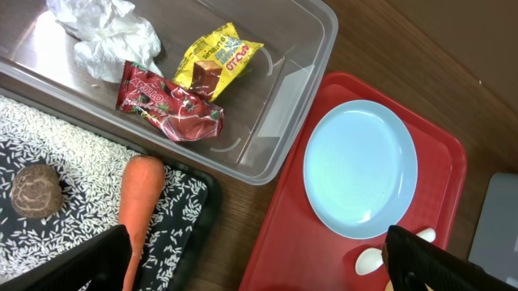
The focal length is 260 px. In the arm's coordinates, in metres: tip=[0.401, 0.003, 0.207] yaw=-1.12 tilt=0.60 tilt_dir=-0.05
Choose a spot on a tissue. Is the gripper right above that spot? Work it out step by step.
Tissue: at (105, 36)
Spot straight below the gripper: (199, 185)
Gap right in the image ≈ -0.092 m
Gap up in the image ≈ 0.142 m
Image right, in the arm's axes = (cos(yaw), sin(yaw)) = (cos(-1.12), sin(-1.12)) = (0.436, -0.900)
Image up, in the arm's axes = (-sin(yaw), cos(yaw)) = (0.900, 0.436)
Move = gap right * image right + gap up * image up = -0.092 * (0.436, -0.900) + 0.142 * (0.900, 0.436) = (0.088, 0.145) m
Goal = tip + move = (0.401, 0.003) + (0.088, 0.145) = (0.489, 0.148) m
Length of the move = sqrt(0.088^2 + 0.145^2) = 0.170 m
Lined up (within 0.02 m)? 0.170 >= 0.02, so no
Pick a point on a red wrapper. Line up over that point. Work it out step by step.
Red wrapper: at (169, 105)
Spot straight below the gripper: (199, 185)
Gap right in the image ≈ -0.034 m
Gap up in the image ≈ 0.084 m
Image right, in the arm's axes = (cos(yaw), sin(yaw)) = (cos(-1.12), sin(-1.12)) = (0.436, -0.900)
Image up, in the arm's axes = (-sin(yaw), cos(yaw)) = (0.900, 0.436)
Move = gap right * image right + gap up * image up = -0.034 * (0.436, -0.900) + 0.084 * (0.900, 0.436) = (0.061, 0.067) m
Goal = tip + move = (0.401, 0.003) + (0.061, 0.067) = (0.462, 0.070) m
Length of the move = sqrt(0.061^2 + 0.067^2) = 0.091 m
Already lined up (within 0.02 m)? 0.091 >= 0.02, so no
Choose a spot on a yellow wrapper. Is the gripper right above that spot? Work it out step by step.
Yellow wrapper: at (218, 60)
Spot straight below the gripper: (199, 185)
Gap right in the image ≈ 0.013 m
Gap up in the image ≈ 0.134 m
Image right, in the arm's axes = (cos(yaw), sin(yaw)) = (cos(-1.12), sin(-1.12)) = (0.436, -0.900)
Image up, in the arm's axes = (-sin(yaw), cos(yaw)) = (0.900, 0.436)
Move = gap right * image right + gap up * image up = 0.013 * (0.436, -0.900) + 0.134 * (0.900, 0.436) = (0.126, 0.047) m
Goal = tip + move = (0.401, 0.003) + (0.126, 0.047) = (0.527, 0.050) m
Length of the move = sqrt(0.126^2 + 0.047^2) = 0.134 m
Lined up (within 0.02 m)? 0.134 >= 0.02, so no
